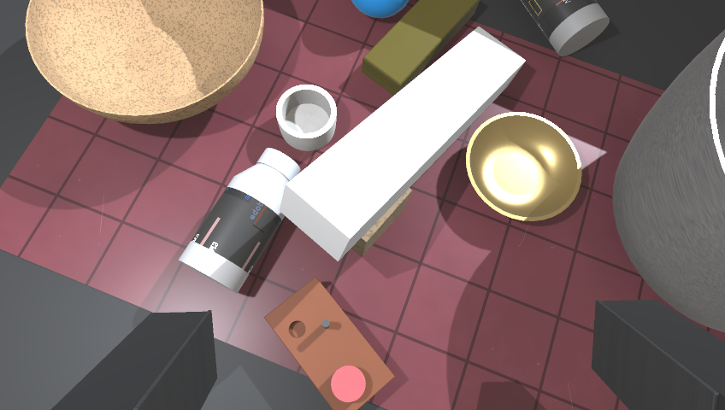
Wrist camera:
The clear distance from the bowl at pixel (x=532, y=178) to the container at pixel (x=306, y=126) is 10.4 cm.
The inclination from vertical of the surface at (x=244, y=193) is 80 degrees.
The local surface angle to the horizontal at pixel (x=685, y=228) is 84 degrees.
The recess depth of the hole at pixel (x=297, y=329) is 0.6 cm.
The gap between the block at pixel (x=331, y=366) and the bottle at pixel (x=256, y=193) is 2.5 cm.
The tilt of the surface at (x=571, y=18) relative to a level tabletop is 39 degrees.
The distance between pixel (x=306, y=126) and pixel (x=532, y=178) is 18.6 cm.
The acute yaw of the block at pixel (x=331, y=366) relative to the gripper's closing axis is 52 degrees.
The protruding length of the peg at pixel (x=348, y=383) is 1.0 cm.
